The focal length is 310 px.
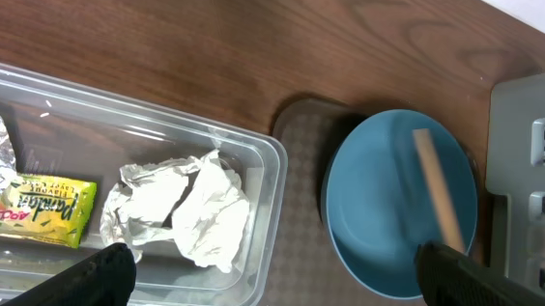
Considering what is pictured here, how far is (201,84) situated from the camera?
1.078 ft

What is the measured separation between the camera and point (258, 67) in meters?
0.351

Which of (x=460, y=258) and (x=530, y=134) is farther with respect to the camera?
(x=530, y=134)

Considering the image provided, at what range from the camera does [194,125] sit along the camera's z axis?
0.792 feet

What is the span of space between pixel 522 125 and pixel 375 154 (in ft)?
0.719

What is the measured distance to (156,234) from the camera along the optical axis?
0.918 feet

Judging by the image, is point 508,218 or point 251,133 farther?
point 508,218

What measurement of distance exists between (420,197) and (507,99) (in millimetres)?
205

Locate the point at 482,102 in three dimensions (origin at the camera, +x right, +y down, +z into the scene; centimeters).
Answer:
(31.3, -7.5, 46.2)

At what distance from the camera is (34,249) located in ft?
0.869

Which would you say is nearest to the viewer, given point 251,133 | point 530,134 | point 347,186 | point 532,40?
point 251,133

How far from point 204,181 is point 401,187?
9.76 inches

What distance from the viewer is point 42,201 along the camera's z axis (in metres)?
0.264

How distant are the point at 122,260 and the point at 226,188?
7.62 inches

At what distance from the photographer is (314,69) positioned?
0.374 meters

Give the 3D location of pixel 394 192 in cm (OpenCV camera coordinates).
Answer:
(15.2, 4.9, 39.0)

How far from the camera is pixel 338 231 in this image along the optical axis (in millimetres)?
358

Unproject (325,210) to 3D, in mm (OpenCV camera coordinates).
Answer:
(52, 57, 311)

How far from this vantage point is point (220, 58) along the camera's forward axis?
1.109 ft

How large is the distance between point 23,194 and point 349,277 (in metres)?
0.331

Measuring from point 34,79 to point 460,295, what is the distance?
0.792 ft

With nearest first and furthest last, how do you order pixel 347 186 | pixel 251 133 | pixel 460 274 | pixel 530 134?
pixel 460 274, pixel 251 133, pixel 347 186, pixel 530 134

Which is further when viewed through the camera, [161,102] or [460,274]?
[161,102]
